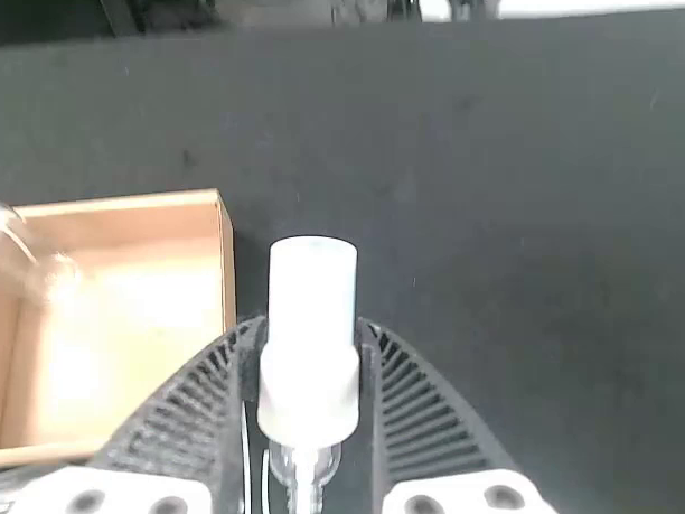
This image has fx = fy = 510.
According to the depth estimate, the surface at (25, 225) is 33 cm from the camera.
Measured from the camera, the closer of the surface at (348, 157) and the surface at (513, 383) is the surface at (513, 383).
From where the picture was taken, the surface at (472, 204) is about 37 cm away.
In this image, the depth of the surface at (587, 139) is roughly 39 cm.
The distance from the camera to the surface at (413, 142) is 39 cm.
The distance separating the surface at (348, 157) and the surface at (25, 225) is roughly 23 cm.
